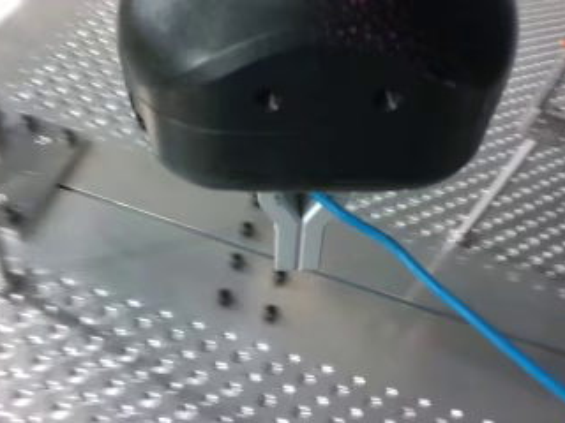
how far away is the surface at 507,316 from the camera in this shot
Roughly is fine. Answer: I'd estimate 38 cm.
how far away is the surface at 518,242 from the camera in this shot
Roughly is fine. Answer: I'd estimate 44 cm.
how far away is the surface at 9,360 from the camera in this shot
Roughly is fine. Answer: I'd estimate 28 cm.
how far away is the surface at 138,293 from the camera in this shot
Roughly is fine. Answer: I'd estimate 32 cm.
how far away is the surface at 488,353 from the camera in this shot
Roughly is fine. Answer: I'd estimate 36 cm.
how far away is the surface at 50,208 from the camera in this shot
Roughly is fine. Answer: I'd estimate 34 cm.
